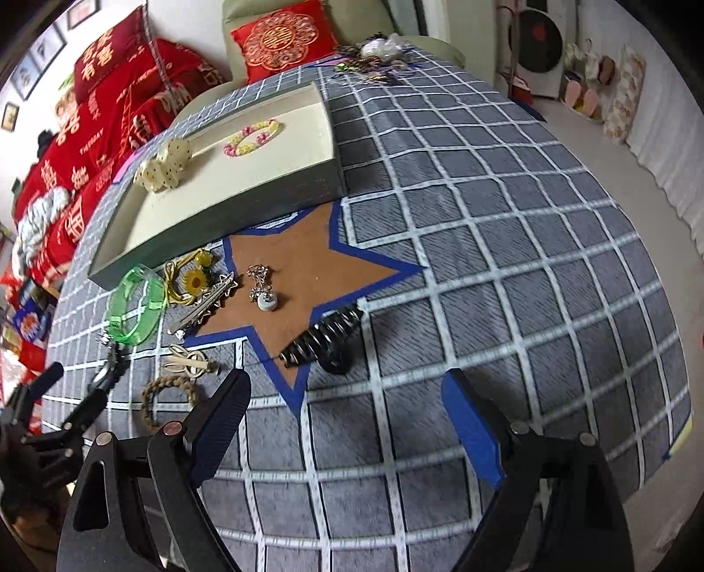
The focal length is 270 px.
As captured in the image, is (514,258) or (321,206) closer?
(514,258)

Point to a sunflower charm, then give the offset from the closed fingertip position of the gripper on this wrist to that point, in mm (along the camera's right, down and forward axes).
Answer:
(193, 279), offset (-110, -52, 44)

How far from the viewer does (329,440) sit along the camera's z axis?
12.2 centimetres

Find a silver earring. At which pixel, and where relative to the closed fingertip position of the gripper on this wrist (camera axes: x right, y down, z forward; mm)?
(265, 298), offset (-48, -38, 26)

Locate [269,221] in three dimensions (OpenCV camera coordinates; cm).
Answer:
(-5.7, -6.1, 19.6)

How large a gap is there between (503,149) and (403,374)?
0.696 feet

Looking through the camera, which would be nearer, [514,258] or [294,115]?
[514,258]

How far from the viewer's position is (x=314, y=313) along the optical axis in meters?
0.154

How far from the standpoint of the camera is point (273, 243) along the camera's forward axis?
0.184 metres

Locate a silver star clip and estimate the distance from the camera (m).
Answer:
(207, 308), 0.169 m

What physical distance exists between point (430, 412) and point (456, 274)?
0.250ft

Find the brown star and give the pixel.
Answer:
(299, 264)

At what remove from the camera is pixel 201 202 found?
0.230m

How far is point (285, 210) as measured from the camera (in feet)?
0.620

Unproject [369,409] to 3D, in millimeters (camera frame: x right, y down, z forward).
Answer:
(12, 53, 125)

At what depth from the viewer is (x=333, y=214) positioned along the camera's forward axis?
0.183m

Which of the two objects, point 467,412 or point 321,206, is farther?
point 321,206

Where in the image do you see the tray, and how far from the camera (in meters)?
[246, 198], 0.171 meters

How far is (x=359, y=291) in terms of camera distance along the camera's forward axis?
0.502 feet

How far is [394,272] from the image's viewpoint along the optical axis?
6.03 inches

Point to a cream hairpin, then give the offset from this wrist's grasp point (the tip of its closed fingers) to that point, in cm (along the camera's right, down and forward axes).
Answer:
(189, 363), offset (-10.5, 0.5, 2.7)

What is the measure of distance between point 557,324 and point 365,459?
0.127 meters
